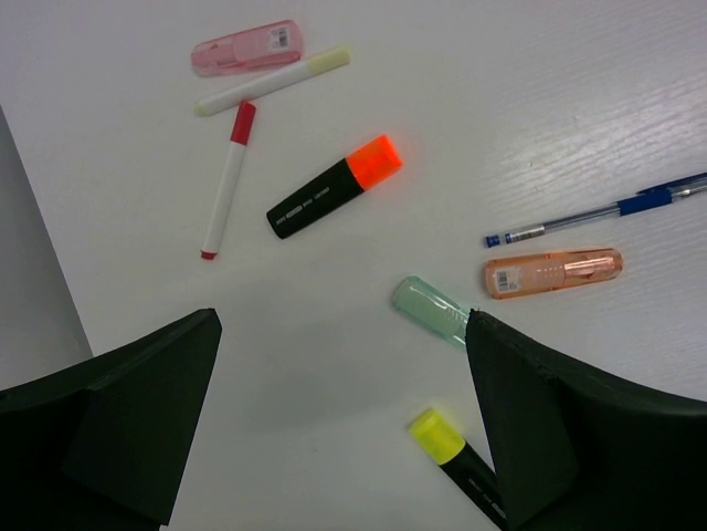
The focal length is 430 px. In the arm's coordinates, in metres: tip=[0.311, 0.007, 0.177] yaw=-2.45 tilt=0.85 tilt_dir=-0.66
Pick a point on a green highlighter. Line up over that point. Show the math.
Green highlighter: pixel (428, 306)
Where the gripper would land: (401, 282)
Offset right in the picture ≈ 0.019 m
Offset up in the picture ≈ -0.017 m
Picture right, in the arm's axes = (cos(yaw), sin(yaw)) = (cos(-2.45), sin(-2.45)) = (-0.770, -0.638)
Picture up, in the arm's axes = (-sin(yaw), cos(yaw)) = (0.638, -0.770)
Move = offset right · picture right + offset up · picture up = 0.019 · (-0.770, -0.638) + (-0.017) · (0.638, -0.770) = (-0.025, 0.001) m
Goal = tip + move = (0.311, 0.007) + (-0.025, 0.001) = (0.286, 0.008) m
Distance to move = √((-0.025)² + 0.001²) = 0.025 m
Already lined up (within 0.02 m)? 0.025 ≥ 0.02, so no
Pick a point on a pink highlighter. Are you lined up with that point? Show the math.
Pink highlighter: pixel (273, 44)
Where the gripper would land: (401, 282)
Offset right in the picture ≈ -0.087 m
Offset up in the picture ≈ 0.167 m
Picture right, in the arm's axes = (cos(yaw), sin(yaw)) = (cos(-2.45), sin(-2.45)) = (-0.770, -0.638)
Picture up, in the arm's axes = (-sin(yaw), cos(yaw)) = (0.638, -0.770)
Move = offset right · picture right + offset up · picture up = -0.087 · (-0.770, -0.638) + 0.167 · (0.638, -0.770) = (0.174, -0.073) m
Goal = tip + move = (0.311, 0.007) + (0.174, -0.073) = (0.485, -0.066) m
Distance to move = √(0.174² + (-0.073)²) = 0.189 m
Lined up (within 0.02 m)? 0.189 ≥ 0.02, so no
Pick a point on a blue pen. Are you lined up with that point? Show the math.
Blue pen: pixel (664, 194)
Where the gripper would land: (401, 282)
Offset right in the picture ≈ 0.164 m
Offset up in the picture ≈ 0.057 m
Picture right, in the arm's axes = (cos(yaw), sin(yaw)) = (cos(-2.45), sin(-2.45)) = (-0.770, -0.638)
Picture up, in the arm's axes = (-sin(yaw), cos(yaw)) = (0.638, -0.770)
Move = offset right · picture right + offset up · picture up = 0.164 · (-0.770, -0.638) + 0.057 · (0.638, -0.770) = (-0.090, -0.149) m
Goal = tip + move = (0.311, 0.007) + (-0.090, -0.149) = (0.221, -0.142) m
Distance to move = √((-0.090)² + (-0.149)²) = 0.174 m
Lined up (within 0.02 m)? 0.174 ≥ 0.02, so no
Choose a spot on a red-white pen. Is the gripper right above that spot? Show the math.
Red-white pen: pixel (246, 110)
Where the gripper would land: (401, 282)
Offset right in the picture ≈ -0.112 m
Offset up in the picture ≈ 0.125 m
Picture right, in the arm's axes = (cos(yaw), sin(yaw)) = (cos(-2.45), sin(-2.45)) = (-0.770, -0.638)
Picture up, in the arm's axes = (-sin(yaw), cos(yaw)) = (0.638, -0.770)
Move = offset right · picture right + offset up · picture up = -0.112 · (-0.770, -0.638) + 0.125 · (0.638, -0.770) = (0.166, -0.025) m
Goal = tip + move = (0.311, 0.007) + (0.166, -0.025) = (0.477, -0.018) m
Distance to move = √(0.166² + (-0.025)²) = 0.168 m
Lined up (within 0.02 m)? 0.168 ≥ 0.02, so no
